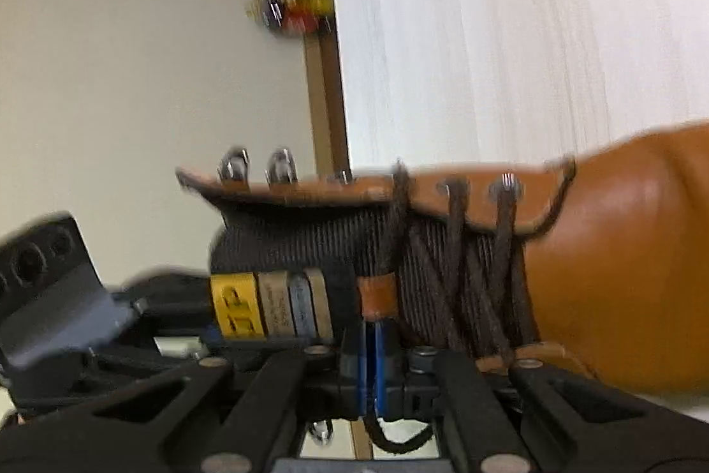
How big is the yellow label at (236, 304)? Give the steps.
Actual size ~ 2.8 cm
Opposite edges: (231, 274), (242, 336)
Size in pixels = sqrt((242 - 231)**2 + (336 - 274)**2) = 63 px
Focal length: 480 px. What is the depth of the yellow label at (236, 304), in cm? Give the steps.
Depth = focal length * actual size / size in pixels = 480 * 2.8 / 63 = 21.3 cm
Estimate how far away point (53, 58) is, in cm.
146.8
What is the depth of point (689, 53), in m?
0.18
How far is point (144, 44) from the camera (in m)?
1.66
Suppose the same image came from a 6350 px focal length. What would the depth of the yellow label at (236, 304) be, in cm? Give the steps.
Depth = focal length * actual size / size in pixels = 6350 * 2.8 / 63 = 282.2 cm
